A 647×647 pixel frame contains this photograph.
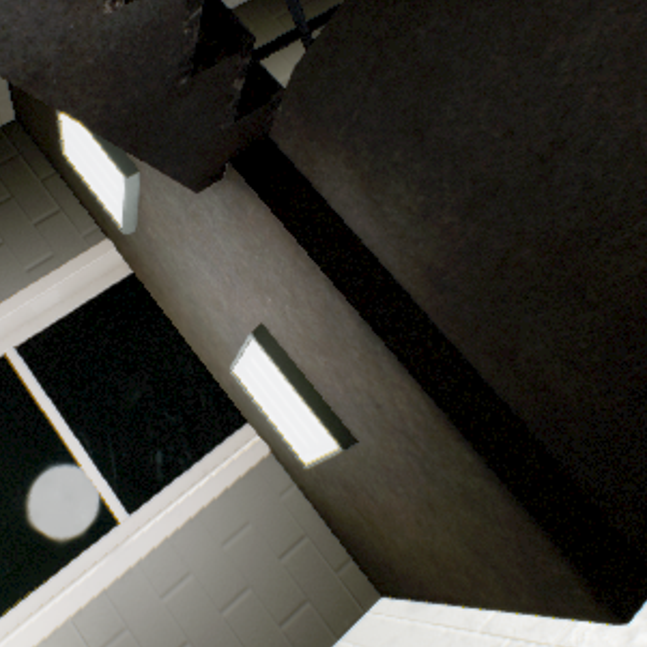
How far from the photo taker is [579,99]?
143 centimetres

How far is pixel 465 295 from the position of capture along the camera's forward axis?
175 centimetres

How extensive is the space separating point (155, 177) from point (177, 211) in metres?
0.15

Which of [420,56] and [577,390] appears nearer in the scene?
[420,56]

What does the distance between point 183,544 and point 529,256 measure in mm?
2140

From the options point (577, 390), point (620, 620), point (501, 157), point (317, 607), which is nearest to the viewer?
point (501, 157)

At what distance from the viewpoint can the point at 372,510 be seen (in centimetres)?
268

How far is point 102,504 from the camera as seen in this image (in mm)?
3190

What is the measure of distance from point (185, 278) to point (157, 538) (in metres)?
1.15

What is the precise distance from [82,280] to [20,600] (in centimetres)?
148

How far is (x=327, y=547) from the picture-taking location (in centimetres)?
325

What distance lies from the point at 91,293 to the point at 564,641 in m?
2.53

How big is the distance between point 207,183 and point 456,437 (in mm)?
962

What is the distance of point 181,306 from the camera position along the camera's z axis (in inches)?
121

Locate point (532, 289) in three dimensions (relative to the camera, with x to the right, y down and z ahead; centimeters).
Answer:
(45, -9, 161)

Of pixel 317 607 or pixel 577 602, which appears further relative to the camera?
pixel 317 607

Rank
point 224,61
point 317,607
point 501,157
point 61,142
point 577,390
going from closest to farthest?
point 224,61, point 501,157, point 577,390, point 61,142, point 317,607

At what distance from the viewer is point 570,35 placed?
1.39m

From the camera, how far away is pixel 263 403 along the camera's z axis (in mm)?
2793

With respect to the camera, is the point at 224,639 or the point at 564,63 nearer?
the point at 564,63

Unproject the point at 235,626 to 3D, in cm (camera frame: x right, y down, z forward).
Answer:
(-40, 126, 304)

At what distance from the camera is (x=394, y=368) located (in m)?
1.90

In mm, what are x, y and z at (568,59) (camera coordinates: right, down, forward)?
(478, -533, 1410)
